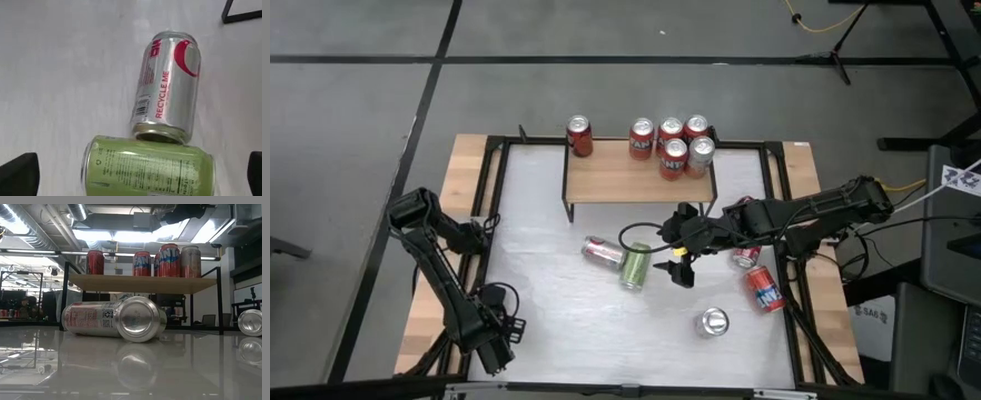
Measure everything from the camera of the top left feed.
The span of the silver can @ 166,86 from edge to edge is 6.1 cm.
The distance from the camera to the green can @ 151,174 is 27.4 cm.
